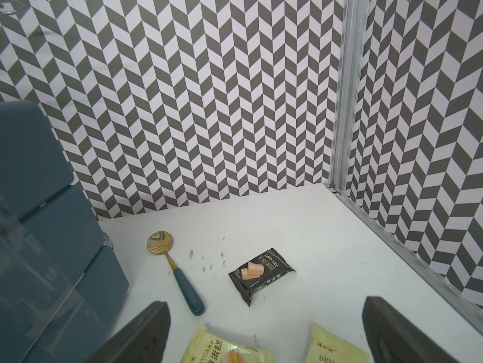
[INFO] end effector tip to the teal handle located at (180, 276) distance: 23.0 centimeters
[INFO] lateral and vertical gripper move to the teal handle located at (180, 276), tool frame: 9.7 centimeters to the left, 15.2 centimeters down
